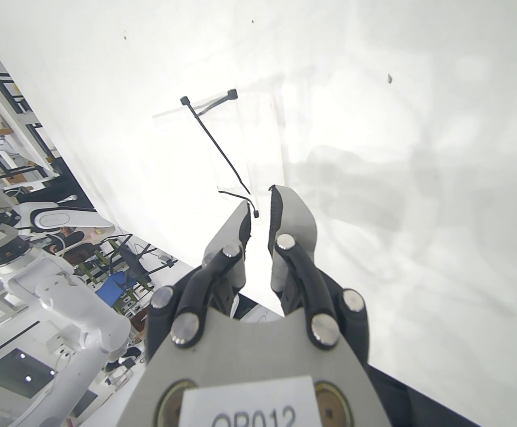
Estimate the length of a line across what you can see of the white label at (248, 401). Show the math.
Real span ≈ 3.2 cm
Endpoints: (182, 401), (316, 401)
Span in the image = 316 − 182 = 134 px
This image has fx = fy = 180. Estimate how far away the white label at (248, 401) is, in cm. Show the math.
Distance from the camera = focal length × real span / span in the image = 180 × 3.2 / 134 = 4.3 cm
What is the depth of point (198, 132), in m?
0.189
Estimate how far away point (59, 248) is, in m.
2.048
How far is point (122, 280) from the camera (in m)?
2.152
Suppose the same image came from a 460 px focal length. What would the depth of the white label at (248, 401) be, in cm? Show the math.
Distance from the camera = focal length × real span / span in the image = 460 × 3.2 / 134 = 11.0 cm
